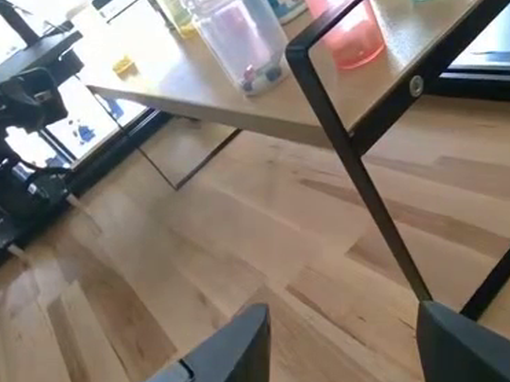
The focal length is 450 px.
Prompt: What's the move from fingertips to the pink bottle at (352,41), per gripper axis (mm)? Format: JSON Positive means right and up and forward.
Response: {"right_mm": 7, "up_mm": 70, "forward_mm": 103}

